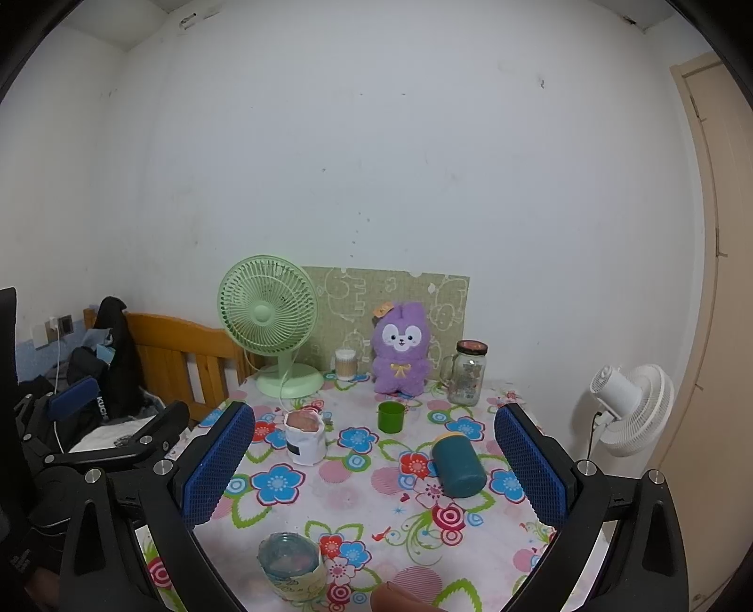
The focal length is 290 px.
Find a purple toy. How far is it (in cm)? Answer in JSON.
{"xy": [400, 350], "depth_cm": 66.9}
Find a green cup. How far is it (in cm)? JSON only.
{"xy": [390, 416], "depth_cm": 52.3}
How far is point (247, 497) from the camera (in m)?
0.340
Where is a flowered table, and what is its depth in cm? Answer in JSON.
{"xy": [376, 513], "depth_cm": 33.9}
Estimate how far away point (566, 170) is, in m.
0.609
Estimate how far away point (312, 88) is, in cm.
61.2
